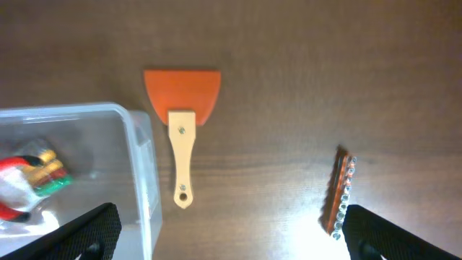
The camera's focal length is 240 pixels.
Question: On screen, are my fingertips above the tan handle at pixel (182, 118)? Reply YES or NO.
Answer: NO.

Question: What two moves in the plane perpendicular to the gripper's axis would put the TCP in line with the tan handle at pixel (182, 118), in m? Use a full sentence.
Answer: To line the gripper up with the tan handle at pixel (182, 118) in its own frame, it should move 0.064 m to the left and 0.046 m down.

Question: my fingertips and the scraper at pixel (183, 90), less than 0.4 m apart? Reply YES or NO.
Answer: YES.

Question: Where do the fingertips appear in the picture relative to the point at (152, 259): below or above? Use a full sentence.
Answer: In the picture, the fingertips are above the point at (152, 259).

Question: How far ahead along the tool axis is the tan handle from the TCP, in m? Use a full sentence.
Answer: Moving straight along its axis, the tool tip reaches the level of the tan handle after 0.218 m.

